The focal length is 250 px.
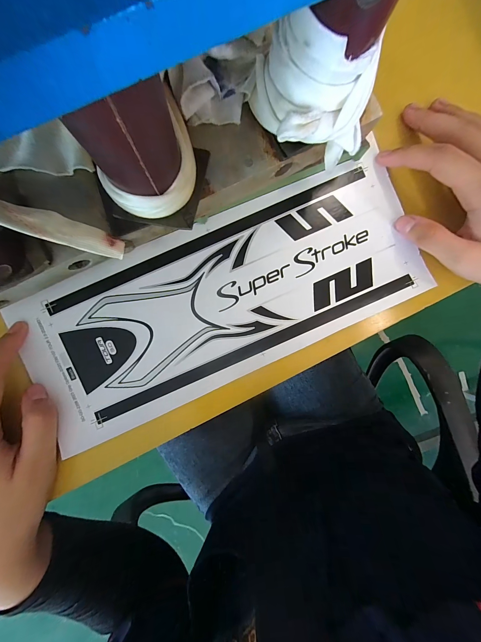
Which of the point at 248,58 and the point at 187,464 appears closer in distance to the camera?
the point at 248,58

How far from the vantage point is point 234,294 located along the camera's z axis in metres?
0.199

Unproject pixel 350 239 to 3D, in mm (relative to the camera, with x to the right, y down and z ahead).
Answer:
(90, -66, 205)

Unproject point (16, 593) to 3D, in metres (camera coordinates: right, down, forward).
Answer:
(-0.149, 0.182, 0.167)

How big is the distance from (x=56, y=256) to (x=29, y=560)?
0.675 ft

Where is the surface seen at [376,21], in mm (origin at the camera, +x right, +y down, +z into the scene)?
(55, -122, 102)

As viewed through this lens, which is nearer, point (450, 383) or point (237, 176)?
point (237, 176)

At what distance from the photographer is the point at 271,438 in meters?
0.412

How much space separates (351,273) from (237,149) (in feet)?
0.408

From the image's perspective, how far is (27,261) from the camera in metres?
0.146

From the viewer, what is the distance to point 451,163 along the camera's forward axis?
0.175 meters

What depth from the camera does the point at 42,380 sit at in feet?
0.624

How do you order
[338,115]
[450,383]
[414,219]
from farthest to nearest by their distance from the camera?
[450,383]
[414,219]
[338,115]

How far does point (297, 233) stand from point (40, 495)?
26.5 cm

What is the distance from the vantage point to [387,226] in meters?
0.206

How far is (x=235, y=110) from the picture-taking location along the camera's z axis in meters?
0.154

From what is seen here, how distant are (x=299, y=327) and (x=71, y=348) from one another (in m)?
0.177

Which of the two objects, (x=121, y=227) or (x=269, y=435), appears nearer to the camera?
(x=121, y=227)

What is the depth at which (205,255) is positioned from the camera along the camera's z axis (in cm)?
19.8

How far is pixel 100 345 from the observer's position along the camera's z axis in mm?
191

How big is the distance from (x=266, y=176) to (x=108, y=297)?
146 millimetres

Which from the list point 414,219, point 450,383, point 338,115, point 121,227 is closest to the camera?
point 338,115

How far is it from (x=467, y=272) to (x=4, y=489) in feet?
1.146
